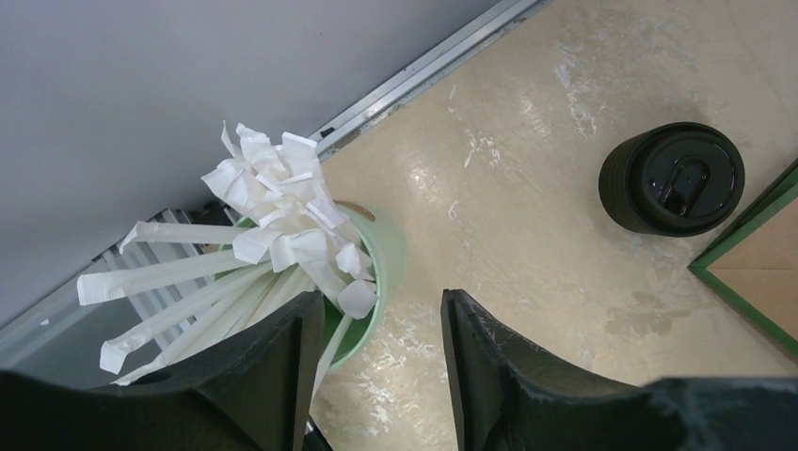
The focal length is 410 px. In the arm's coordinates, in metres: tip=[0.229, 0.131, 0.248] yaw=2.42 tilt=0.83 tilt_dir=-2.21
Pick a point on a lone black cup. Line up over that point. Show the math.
Lone black cup: pixel (673, 178)
Going straight down, the gripper lands at: (418, 255)
Offset right in the picture ≈ 0.195 m
Offset up in the picture ≈ 0.064 m
Picture right, in the arm's axes = (cos(yaw), sin(yaw)) = (cos(2.42), sin(2.42)) = (-0.751, 0.661)
Picture up, in the arm's axes = (-sin(yaw), cos(yaw)) = (-0.661, -0.751)
Move = offset right × picture right + offset up × picture up = 0.195 × (-0.751, 0.661) + 0.064 × (-0.661, -0.751) = (-0.189, 0.081) m
New position = tip + move = (0.229, 0.131) + (-0.189, 0.081) = (0.040, 0.212) m
Distance to move = √((-0.189)² + 0.081²) = 0.206 m
Lined up to begin with (within 0.02 m)? 0.206 ≥ 0.02, so no
